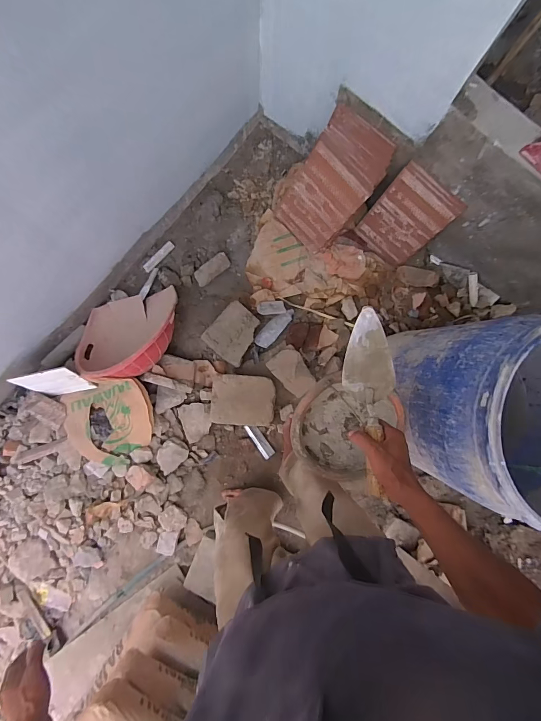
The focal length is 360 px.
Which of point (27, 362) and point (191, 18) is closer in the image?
point (191, 18)

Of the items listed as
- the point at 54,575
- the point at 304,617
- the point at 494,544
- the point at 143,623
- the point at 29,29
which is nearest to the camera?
the point at 304,617

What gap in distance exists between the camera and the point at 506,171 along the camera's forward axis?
3.363ft

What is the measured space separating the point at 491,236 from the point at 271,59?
0.999m

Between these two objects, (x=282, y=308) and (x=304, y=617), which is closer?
(x=304, y=617)

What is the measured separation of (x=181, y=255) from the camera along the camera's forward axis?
5.213ft

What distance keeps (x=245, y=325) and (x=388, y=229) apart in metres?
0.701

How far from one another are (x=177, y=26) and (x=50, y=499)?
157.4 centimetres

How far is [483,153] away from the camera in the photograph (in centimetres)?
103.2

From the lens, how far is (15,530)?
4.533ft

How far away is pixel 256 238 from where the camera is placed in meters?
1.586

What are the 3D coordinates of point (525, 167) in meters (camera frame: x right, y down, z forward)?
(0.685, -0.519, 0.972)

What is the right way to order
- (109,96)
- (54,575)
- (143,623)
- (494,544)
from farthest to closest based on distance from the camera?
(494,544), (54,575), (143,623), (109,96)

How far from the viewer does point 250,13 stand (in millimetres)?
1154

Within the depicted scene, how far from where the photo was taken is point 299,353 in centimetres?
150.4

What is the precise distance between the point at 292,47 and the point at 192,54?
1.323ft

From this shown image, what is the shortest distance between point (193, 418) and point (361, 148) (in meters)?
1.160

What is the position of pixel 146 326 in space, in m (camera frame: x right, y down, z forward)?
(-0.528, -0.144, 1.530)

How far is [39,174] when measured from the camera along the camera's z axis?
88.8 cm

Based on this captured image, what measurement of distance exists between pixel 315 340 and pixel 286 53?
102.0 cm

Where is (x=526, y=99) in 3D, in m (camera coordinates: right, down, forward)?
(1.090, -1.112, 1.535)

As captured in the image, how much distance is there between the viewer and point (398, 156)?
1228 mm
